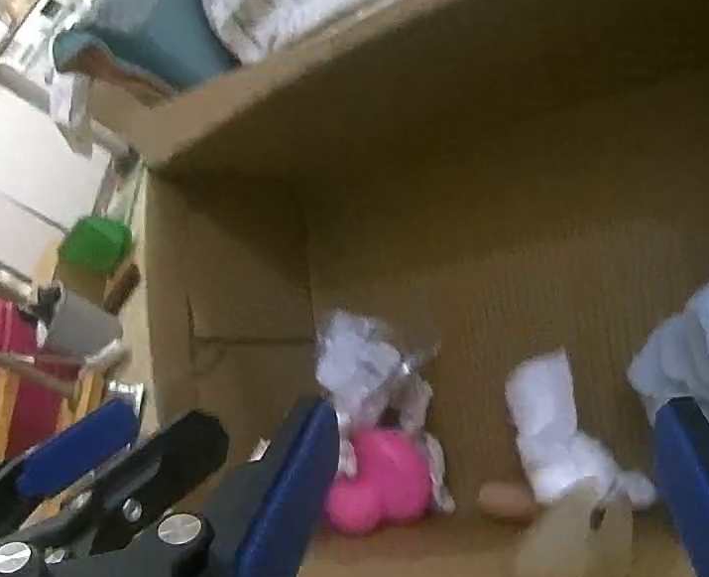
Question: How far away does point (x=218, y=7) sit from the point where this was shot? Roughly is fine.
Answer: 610 mm

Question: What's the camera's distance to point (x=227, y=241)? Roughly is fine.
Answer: 314 mm

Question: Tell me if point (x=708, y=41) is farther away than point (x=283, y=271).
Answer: Nope

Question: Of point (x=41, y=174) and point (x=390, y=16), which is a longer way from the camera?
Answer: Point (x=41, y=174)

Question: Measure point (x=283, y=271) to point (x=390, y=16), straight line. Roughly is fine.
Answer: 183 mm

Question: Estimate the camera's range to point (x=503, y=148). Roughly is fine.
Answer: 264 mm

